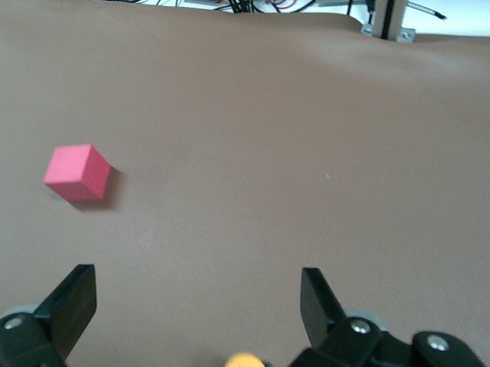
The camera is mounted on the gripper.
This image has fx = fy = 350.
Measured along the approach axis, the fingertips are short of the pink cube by 0.304 metres.
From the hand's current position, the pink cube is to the left.
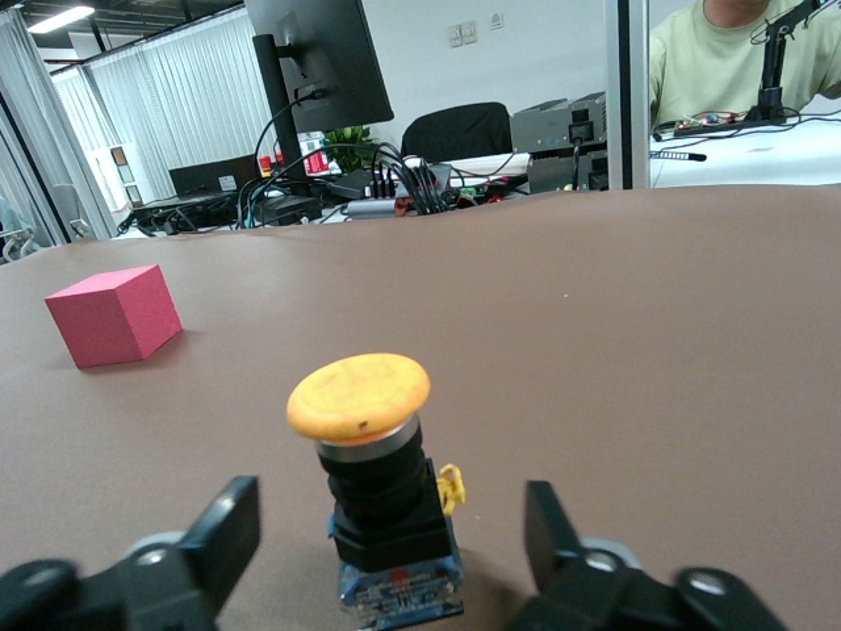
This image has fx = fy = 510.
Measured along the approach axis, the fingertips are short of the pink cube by 0.213 metres.
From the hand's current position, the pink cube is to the left.
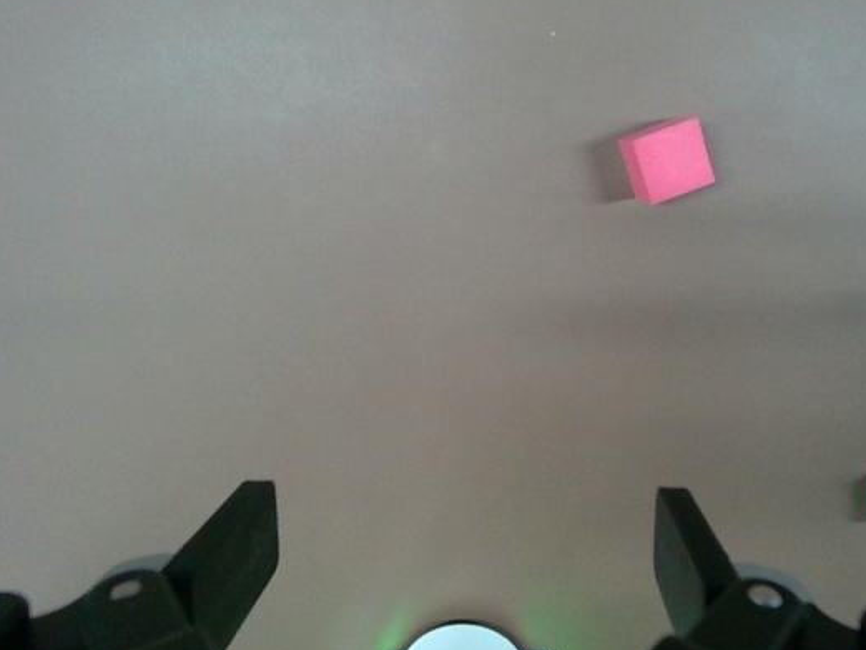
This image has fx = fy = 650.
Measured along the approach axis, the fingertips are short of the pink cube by 0.403 metres.
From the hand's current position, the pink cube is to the right.
